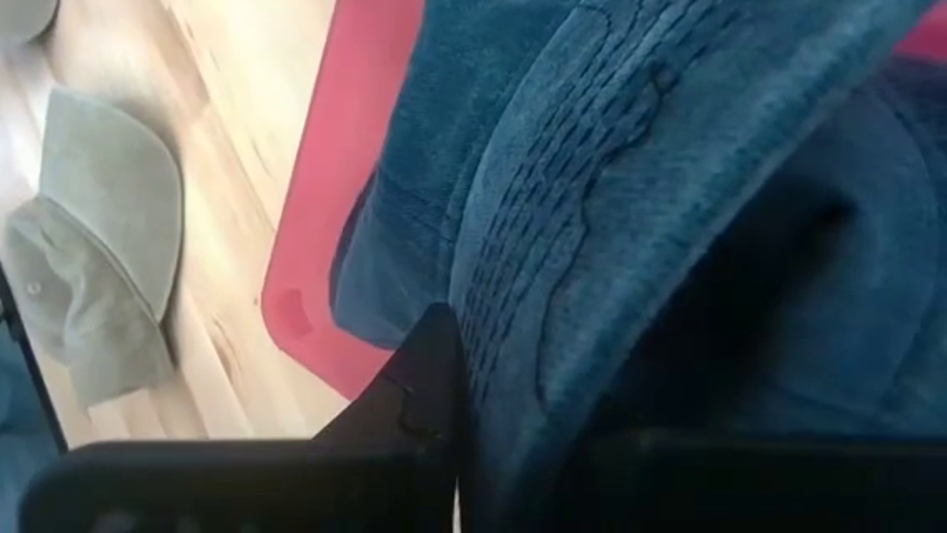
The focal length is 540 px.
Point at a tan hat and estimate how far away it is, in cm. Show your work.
Position in the image: (94, 234)
Endpoints: (82, 401), (102, 104)
Size in pixels = √((102 - 82)² + (401 - 104)²) = 298 px
True size ≈ 18.9 cm
Depth = focal length × true size / size in pixels = 540 × 18.9 / 298 = 34.2 cm
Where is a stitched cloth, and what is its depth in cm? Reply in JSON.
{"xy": [638, 60], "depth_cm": 7.3}
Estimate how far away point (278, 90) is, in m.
0.298
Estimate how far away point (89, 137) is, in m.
0.333
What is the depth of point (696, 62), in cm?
6.6
